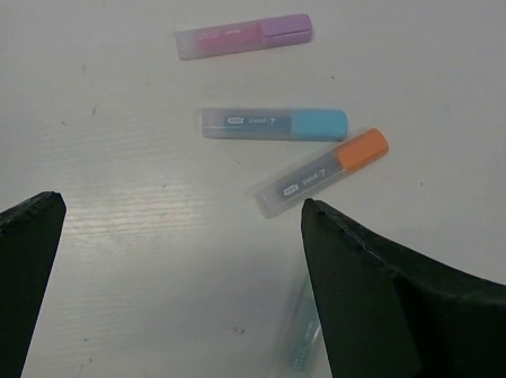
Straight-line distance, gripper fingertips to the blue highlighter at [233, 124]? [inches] 8.8 inches in a straight line.
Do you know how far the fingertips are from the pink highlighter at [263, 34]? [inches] About 10.3 inches straight-line.
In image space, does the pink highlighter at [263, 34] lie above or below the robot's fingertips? The pink highlighter at [263, 34] appears above the robot's fingertips in the picture.
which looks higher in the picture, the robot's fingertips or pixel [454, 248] The robot's fingertips are higher in the picture.
